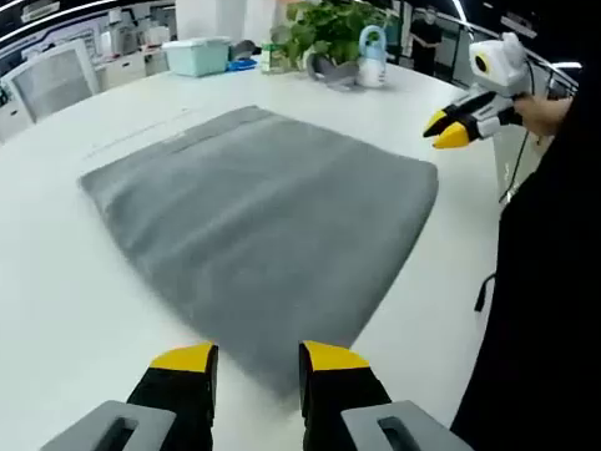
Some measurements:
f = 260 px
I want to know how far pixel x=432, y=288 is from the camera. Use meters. 0.207 m.
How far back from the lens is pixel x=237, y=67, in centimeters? 80.4 cm.
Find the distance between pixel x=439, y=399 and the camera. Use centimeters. 13.6 cm.
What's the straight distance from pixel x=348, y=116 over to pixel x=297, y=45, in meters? 0.401 m.
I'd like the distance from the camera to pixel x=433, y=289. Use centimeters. 20.5 cm.
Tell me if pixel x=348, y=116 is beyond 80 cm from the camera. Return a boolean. False
